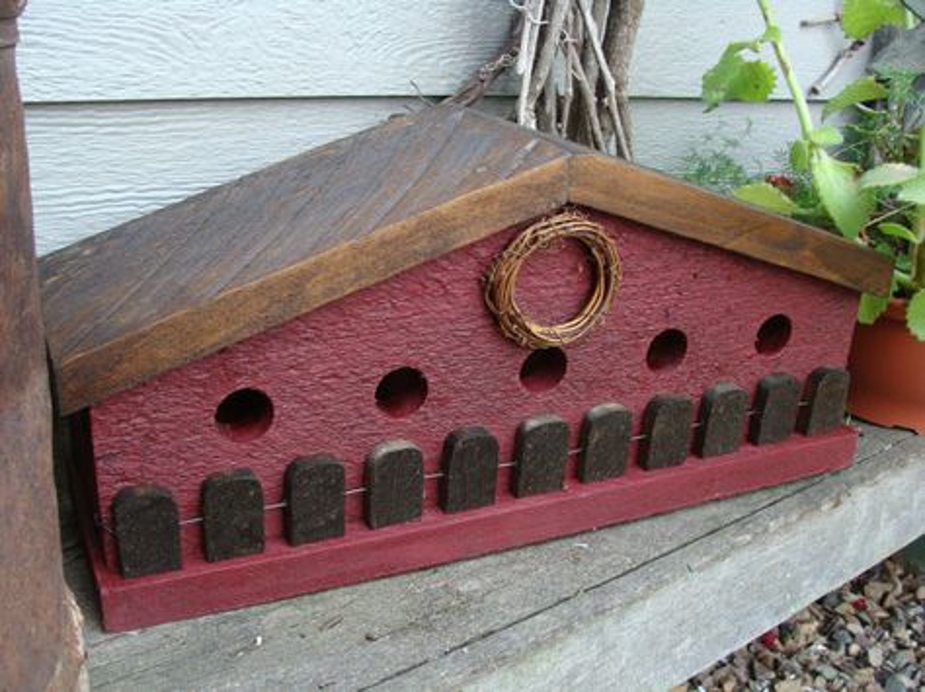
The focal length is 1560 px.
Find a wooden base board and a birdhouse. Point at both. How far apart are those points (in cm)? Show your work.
Wooden base board: pixel (453, 533), depth ≈ 112.1 cm
Birdhouse: pixel (434, 359), depth ≈ 108.0 cm
Gap in the image plane ≈ 12.6 cm
Depth gap = 112.1 - 108.0 = 4.1 cm
Distance = sqrt(gap in the image plane^2 + depth gap^2) = sqrt(12.6^2 + 4.1^2) = 13.3 cm
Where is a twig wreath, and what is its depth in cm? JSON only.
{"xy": [545, 240], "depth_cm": 106.6}
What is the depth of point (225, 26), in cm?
127.9
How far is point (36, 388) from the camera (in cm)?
85.8
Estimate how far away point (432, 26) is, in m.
1.38
